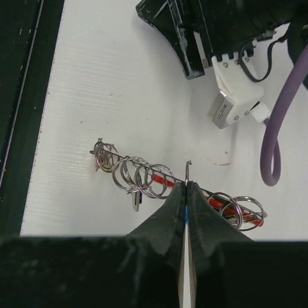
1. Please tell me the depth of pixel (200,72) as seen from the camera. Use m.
0.284 m
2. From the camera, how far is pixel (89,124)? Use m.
0.336 m
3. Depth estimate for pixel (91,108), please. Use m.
0.339 m
